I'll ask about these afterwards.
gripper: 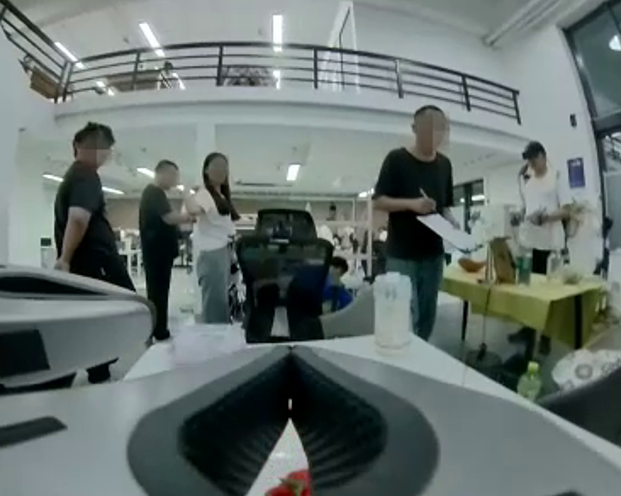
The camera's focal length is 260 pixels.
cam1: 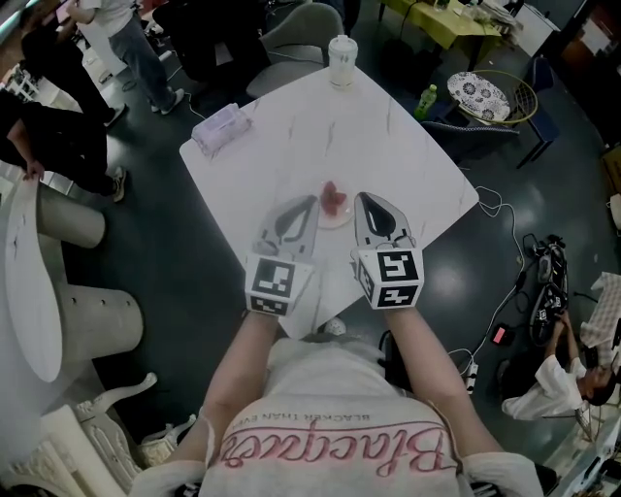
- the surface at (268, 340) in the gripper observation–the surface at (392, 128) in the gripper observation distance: 3.21m
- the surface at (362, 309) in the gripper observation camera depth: 1.26m
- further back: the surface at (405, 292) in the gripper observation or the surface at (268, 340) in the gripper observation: the surface at (268, 340) in the gripper observation
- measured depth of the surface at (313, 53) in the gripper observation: 3.32m
